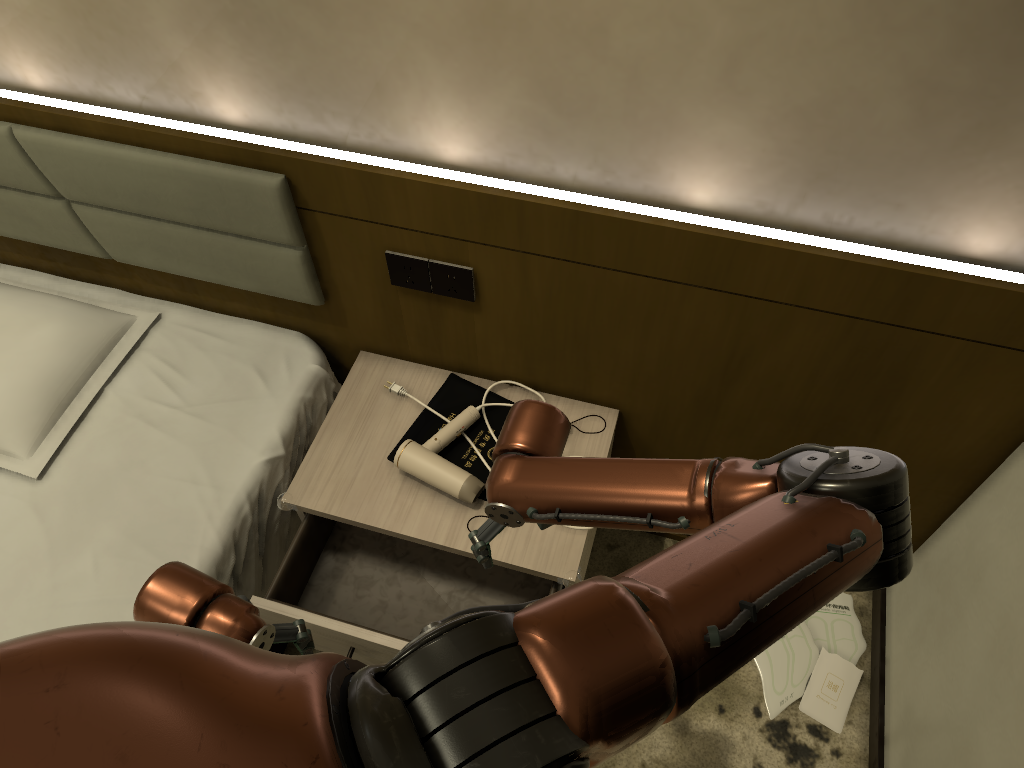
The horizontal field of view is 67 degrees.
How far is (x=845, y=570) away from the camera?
567mm

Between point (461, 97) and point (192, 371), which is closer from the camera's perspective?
point (461, 97)

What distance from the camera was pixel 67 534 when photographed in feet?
4.849

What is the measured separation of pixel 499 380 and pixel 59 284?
1110mm

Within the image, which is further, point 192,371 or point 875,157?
point 192,371

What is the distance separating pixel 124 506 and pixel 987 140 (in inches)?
62.02

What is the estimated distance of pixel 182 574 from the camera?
2.661 ft

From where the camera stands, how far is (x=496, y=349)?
1604 mm

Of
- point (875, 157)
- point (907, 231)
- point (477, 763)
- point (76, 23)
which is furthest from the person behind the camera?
point (76, 23)

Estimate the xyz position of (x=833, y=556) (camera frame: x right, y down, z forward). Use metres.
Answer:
(0.228, 0.122, 0.545)

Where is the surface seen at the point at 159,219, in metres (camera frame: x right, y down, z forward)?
(-0.714, -0.333, 1.558)

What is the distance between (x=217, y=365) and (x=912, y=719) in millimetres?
1644

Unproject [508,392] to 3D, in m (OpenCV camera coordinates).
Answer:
(-0.008, 0.019, 1.677)

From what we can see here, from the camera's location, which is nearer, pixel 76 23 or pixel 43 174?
pixel 76 23

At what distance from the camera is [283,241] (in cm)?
148.3

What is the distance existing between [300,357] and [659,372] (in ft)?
2.608

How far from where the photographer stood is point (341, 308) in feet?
5.409

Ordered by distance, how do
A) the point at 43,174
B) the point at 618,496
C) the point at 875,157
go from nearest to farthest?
the point at 618,496 → the point at 875,157 → the point at 43,174

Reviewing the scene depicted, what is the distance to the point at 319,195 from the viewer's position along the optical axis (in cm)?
139.2

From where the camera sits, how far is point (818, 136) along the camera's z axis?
3.500 feet

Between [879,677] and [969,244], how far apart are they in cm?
108.7

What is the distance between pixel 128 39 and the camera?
1.286m

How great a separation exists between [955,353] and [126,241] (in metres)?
1.606
